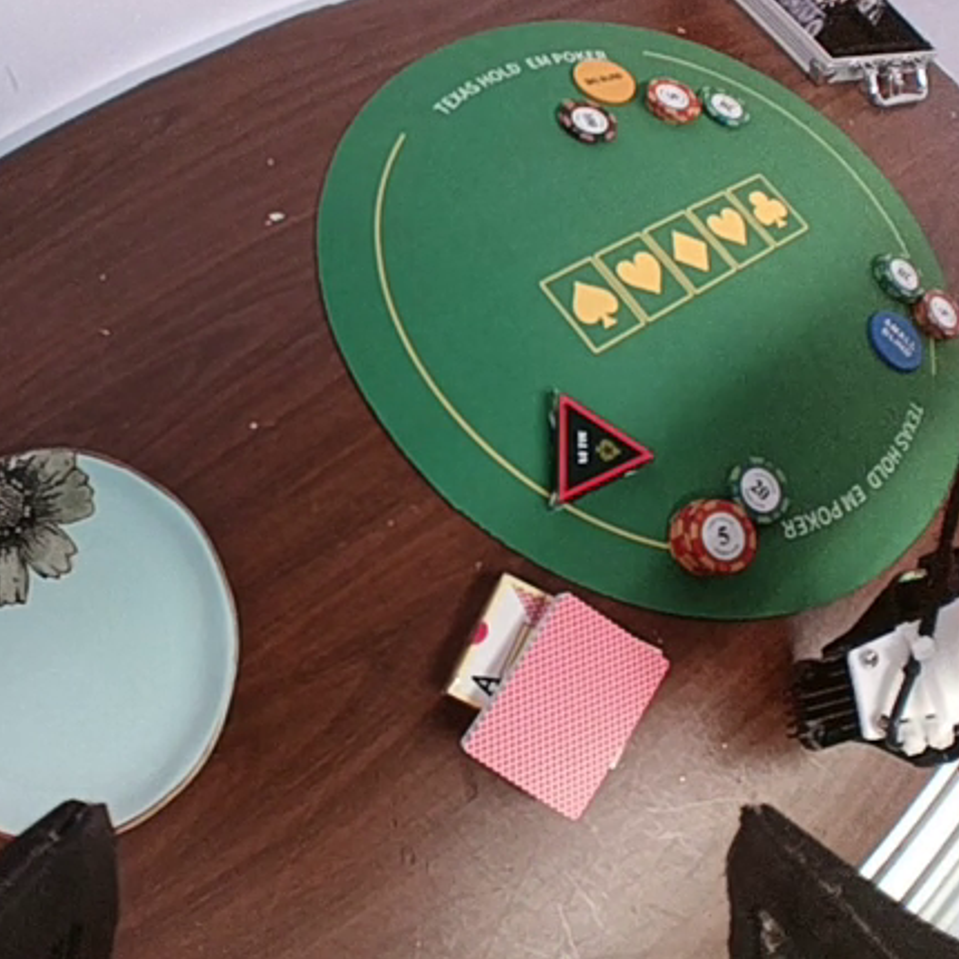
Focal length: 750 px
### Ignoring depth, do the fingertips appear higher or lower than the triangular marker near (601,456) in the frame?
Lower.

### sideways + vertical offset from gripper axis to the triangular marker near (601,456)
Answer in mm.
right: 99, down: 70

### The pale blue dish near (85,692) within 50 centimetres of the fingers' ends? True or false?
True.

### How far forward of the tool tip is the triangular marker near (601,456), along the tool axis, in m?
0.301

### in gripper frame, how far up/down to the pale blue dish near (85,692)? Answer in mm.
down: 150

